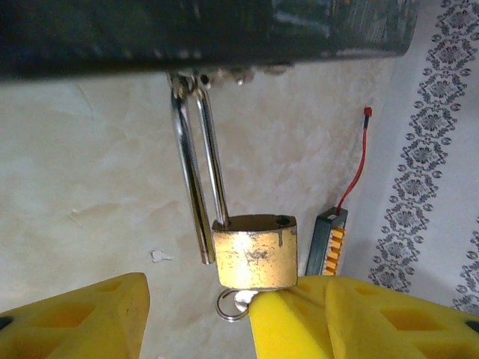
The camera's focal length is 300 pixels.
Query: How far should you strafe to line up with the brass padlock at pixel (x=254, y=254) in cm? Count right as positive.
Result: +0.6
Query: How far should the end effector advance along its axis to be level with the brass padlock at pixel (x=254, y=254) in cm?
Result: 1.1
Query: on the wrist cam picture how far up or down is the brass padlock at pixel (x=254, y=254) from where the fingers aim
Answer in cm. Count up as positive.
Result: +0.5
